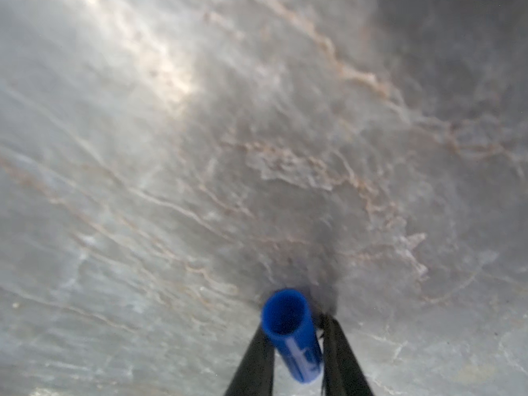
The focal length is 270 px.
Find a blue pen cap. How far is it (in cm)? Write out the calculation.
Position in the image: (287, 317)
Edge pixels: (272, 342), (315, 330)
Apparent size = √((315 - 272)² + (342 - 330)²) = 45 px
Real size ≈ 1.4 cm
Depth = focal length · real size / apparent size = 270 · 1.4 / 45 = 8.4 cm
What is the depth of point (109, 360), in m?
0.105
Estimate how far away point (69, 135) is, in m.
0.052
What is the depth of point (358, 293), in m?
0.086
